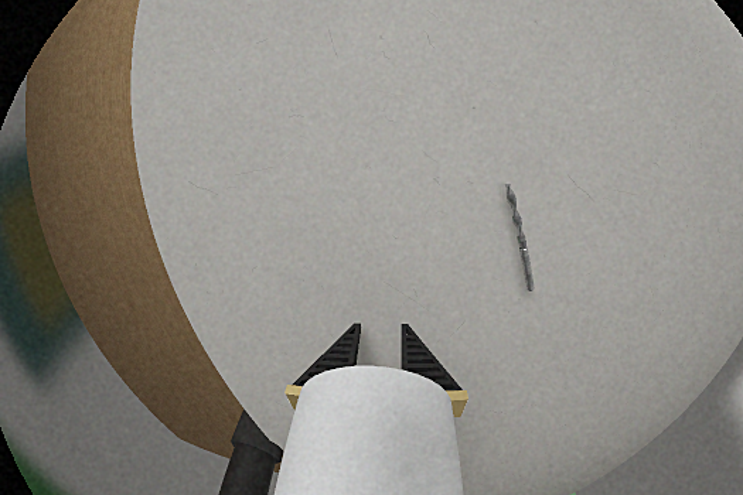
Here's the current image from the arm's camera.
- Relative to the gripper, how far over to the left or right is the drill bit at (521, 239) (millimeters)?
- 84 millimeters right
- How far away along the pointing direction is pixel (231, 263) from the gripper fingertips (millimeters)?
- roughly 5 millimeters
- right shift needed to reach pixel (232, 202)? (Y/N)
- N
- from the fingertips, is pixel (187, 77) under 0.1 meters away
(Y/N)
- N
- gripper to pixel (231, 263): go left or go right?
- left
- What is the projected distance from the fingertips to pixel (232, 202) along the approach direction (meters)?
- roughly 0.005 meters
